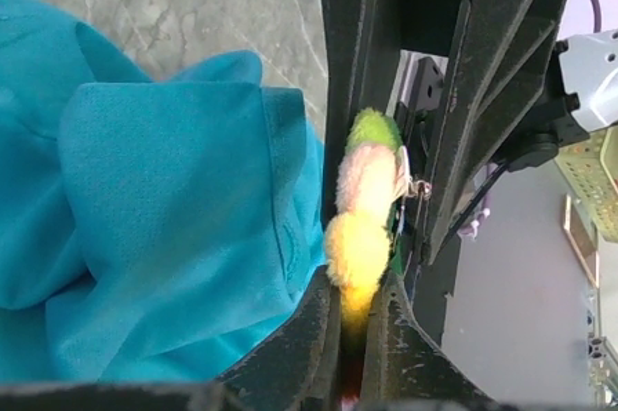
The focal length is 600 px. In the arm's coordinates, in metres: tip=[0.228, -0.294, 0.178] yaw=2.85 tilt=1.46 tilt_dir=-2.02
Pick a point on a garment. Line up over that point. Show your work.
Garment: pixel (20, 291)
Where the gripper would land: (115, 349)
Gap right in the picture ≈ -0.027 m
Gap up in the picture ≈ 0.018 m
Picture right, in the arm's axes = (cos(yaw), sin(yaw)) = (cos(2.85), sin(2.85)) = (-0.958, 0.287)
Picture up, in the arm's axes = (-sin(yaw), cos(yaw)) = (-0.287, -0.958)
Move = gap right * picture right + gap up * picture up = -0.027 * (-0.958, 0.287) + 0.018 * (-0.287, -0.958) = (0.021, -0.025) m
Goal = tip + move = (0.228, -0.294) + (0.021, -0.025) = (0.249, -0.319) m
Distance to move = sqrt(0.021^2 + (-0.025)^2) = 0.033 m
Lined up before moving (within 0.02 m)? 0.033 >= 0.02, so no
